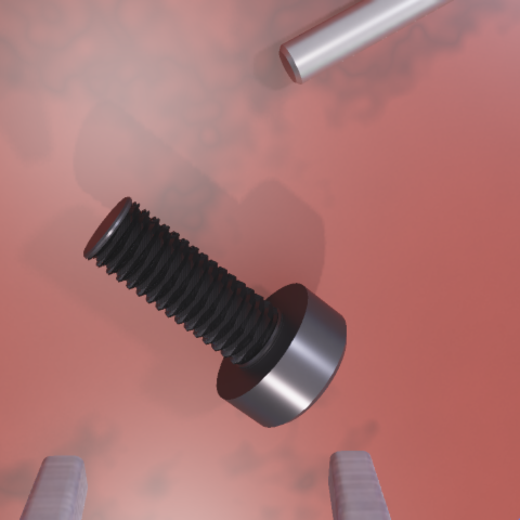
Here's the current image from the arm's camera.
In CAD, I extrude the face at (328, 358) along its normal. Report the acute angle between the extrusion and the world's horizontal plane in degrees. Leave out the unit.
60
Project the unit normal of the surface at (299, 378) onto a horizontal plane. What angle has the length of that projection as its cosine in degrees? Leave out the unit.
86
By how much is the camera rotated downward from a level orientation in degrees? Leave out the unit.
72
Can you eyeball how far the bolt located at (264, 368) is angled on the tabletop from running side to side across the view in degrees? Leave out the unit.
40
